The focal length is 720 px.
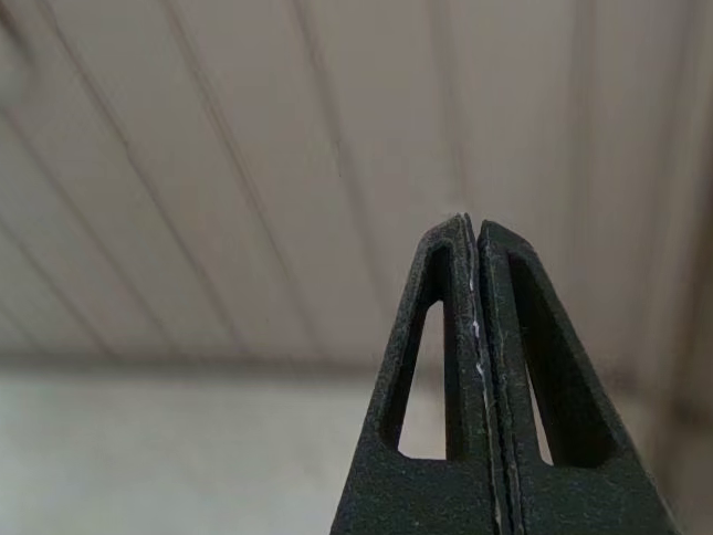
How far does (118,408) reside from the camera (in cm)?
127.5

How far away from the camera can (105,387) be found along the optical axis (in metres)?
1.306

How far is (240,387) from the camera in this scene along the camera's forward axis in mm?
1241

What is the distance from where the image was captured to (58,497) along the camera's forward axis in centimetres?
119.9

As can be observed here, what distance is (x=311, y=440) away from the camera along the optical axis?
1.161m

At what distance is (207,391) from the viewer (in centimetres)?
125.7

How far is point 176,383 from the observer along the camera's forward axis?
50.42 inches
